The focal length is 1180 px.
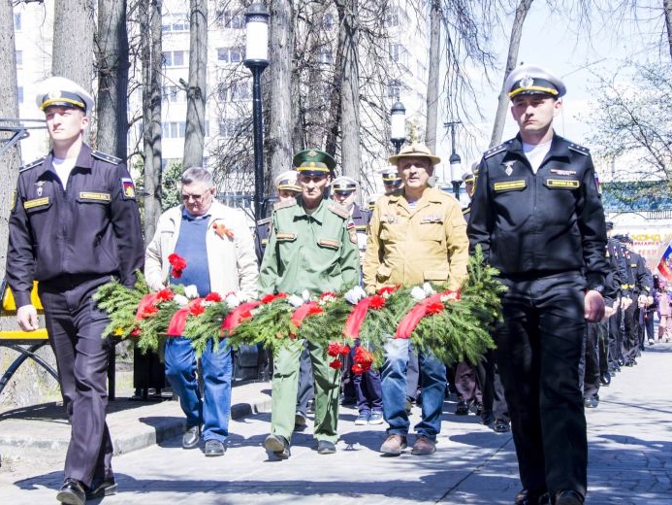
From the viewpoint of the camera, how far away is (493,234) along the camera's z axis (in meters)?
6.27

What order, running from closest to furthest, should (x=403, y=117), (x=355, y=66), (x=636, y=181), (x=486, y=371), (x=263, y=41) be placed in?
(x=486, y=371) < (x=263, y=41) < (x=355, y=66) < (x=403, y=117) < (x=636, y=181)

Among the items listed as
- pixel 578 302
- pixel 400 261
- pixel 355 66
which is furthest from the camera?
pixel 355 66

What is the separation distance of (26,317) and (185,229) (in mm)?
2605

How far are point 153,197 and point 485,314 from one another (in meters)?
22.5

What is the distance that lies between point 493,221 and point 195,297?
1.89 m

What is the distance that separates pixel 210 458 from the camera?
342 inches

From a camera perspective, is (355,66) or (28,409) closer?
(28,409)

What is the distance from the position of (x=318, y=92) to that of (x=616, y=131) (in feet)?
44.4

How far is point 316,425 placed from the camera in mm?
8852

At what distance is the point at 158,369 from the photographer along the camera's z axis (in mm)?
11773

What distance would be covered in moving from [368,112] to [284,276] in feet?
71.9

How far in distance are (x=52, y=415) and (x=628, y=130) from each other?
30094 mm

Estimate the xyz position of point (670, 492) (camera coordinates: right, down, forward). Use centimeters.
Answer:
(195, 140, 684)

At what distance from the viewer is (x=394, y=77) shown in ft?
84.6

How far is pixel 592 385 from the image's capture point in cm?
1234

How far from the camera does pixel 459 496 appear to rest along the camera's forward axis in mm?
6805

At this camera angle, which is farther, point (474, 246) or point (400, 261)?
point (400, 261)

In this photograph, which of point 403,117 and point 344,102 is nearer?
point 344,102

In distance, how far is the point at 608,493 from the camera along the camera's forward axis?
6817 mm

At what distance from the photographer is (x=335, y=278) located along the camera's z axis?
9.05m

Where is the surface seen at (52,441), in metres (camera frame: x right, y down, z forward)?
(-2.10, 1.40, 8.73)

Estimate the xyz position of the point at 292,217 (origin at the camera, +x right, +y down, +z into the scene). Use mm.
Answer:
(-336, -272, 9047)
